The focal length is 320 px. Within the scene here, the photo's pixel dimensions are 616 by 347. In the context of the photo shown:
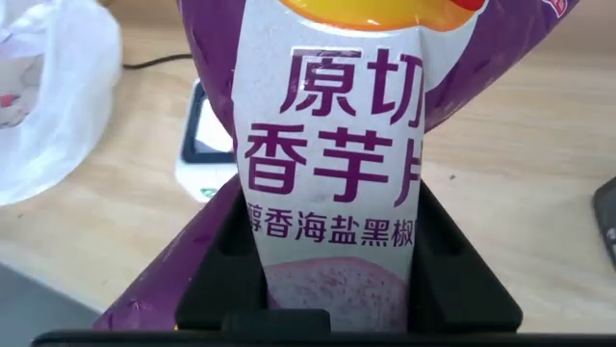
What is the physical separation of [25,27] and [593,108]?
2.306ft

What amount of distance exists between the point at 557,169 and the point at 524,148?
3.1 centimetres

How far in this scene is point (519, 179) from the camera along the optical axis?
27.0cm

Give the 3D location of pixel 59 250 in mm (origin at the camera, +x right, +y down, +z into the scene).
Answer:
(-236, 74, 296)

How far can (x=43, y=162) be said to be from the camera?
34.3 cm

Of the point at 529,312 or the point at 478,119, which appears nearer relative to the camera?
the point at 529,312

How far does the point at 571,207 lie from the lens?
252 mm

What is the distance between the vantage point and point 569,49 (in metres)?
0.33

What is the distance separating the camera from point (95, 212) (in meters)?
0.31

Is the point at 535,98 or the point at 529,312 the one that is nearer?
the point at 529,312

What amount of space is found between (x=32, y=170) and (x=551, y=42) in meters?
0.58

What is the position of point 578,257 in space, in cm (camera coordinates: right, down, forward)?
(20.6, 6.4, 23.5)

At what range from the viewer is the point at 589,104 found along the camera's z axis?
293mm

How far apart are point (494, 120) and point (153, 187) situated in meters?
0.34

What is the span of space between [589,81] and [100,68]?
54.1 centimetres

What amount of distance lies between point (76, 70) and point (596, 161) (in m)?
0.54

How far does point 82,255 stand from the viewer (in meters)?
0.29

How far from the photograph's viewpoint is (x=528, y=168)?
0.897 feet

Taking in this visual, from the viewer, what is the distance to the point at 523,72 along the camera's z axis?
0.32m

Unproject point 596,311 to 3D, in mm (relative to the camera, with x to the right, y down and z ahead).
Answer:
(203, 98, 218)

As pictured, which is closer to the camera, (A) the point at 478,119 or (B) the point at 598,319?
(B) the point at 598,319
